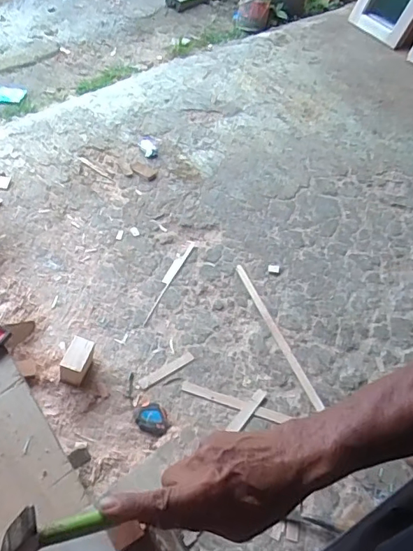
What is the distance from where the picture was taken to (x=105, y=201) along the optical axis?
175.3cm

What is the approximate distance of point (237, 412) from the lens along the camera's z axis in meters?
1.391

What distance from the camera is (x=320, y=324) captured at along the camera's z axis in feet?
5.187

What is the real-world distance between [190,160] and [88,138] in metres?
0.422

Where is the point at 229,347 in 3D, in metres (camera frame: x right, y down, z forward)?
(0.068, 0.217, 1.503)

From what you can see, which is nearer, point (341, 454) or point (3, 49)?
point (341, 454)

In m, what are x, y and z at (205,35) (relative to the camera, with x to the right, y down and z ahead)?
(-0.003, -1.318, 2.595)

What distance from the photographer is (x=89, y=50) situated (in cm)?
239.4

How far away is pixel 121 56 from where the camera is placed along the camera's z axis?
2.391 meters

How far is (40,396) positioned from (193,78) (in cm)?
159.6

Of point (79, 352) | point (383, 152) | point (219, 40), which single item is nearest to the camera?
point (79, 352)

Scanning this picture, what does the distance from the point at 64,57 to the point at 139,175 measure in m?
0.988

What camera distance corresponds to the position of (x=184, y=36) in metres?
2.557

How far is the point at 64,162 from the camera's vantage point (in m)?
1.824

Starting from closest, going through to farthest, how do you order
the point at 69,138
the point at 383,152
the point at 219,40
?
1. the point at 69,138
2. the point at 383,152
3. the point at 219,40

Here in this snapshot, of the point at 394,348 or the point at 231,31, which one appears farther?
the point at 231,31

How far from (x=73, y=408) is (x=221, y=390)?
417mm

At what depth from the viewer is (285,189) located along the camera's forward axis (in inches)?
75.53

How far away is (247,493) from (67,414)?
1020 millimetres

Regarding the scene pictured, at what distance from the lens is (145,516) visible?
0.383 meters

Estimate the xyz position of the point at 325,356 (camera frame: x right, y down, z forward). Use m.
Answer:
(0.361, 0.243, 1.530)

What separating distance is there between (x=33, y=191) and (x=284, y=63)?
144.4 cm
